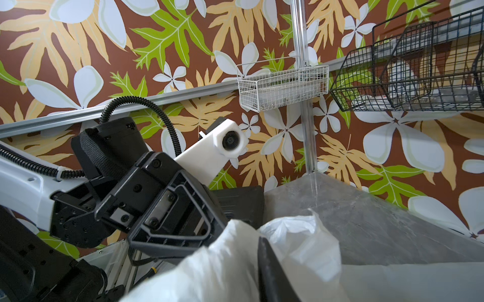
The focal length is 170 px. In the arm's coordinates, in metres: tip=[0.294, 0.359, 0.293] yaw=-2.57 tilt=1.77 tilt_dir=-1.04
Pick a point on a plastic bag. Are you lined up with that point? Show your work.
Plastic bag: pixel (215, 275)
Where the gripper would land, going straight down: (242, 247)
Error right in the picture: about -0.007 m
Error up in the picture: about -0.026 m
Picture right, in the arm's axes = (cos(yaw), sin(yaw)) = (cos(-2.57), sin(-2.57)) = (-0.841, -0.541)
Picture up, in the arm's axes = (-sin(yaw), cos(yaw)) = (0.541, -0.841)
Move = error right * picture right + error up * picture up = -0.007 * (-0.841, -0.541) + (-0.026) * (0.541, -0.841) = (-0.008, 0.026) m
Goal = tip + move = (0.294, 0.359) + (-0.008, 0.026) = (0.286, 0.385) m
Distance to move = sqrt((-0.008)^2 + 0.026^2) = 0.027 m
Lined up (within 0.02 m)? 0.027 >= 0.02, so no
